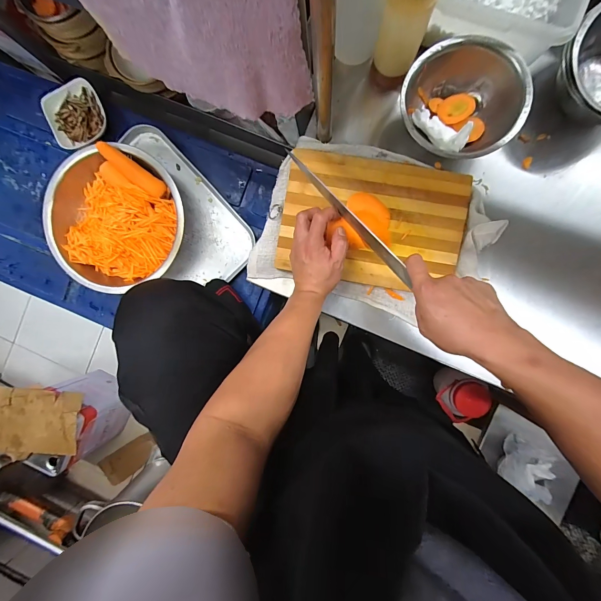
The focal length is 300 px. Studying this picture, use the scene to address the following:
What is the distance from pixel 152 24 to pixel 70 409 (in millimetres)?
1282

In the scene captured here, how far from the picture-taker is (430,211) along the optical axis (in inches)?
19.51

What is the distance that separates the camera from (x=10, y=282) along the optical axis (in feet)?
2.932

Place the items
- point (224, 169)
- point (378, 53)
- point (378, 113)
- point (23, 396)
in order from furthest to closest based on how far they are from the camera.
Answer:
point (23, 396)
point (224, 169)
point (378, 113)
point (378, 53)

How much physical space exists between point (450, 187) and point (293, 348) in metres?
0.369

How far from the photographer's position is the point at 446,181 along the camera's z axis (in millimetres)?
498

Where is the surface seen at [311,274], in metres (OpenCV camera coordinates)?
(0.016, -0.037, 0.439)

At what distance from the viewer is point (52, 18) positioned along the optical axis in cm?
65.9

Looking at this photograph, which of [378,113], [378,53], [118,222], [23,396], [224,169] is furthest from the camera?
[23,396]

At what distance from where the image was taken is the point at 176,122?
80.2 centimetres

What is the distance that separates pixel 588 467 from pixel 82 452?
1.572 meters

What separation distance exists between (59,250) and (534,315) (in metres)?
1.040

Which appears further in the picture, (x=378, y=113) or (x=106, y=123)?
(x=106, y=123)

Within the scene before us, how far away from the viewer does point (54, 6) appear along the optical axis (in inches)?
25.71

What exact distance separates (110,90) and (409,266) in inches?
36.40

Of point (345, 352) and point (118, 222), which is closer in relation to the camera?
point (345, 352)

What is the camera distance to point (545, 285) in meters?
0.502

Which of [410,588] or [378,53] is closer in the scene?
[410,588]

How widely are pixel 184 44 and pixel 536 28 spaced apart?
46.5cm

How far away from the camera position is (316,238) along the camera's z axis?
0.425m

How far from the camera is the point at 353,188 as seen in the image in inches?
19.99

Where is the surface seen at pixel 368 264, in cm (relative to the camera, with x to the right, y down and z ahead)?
(11.4, -5.9, 50.8)

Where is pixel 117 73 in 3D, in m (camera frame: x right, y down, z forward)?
(-0.439, -0.545, 0.728)
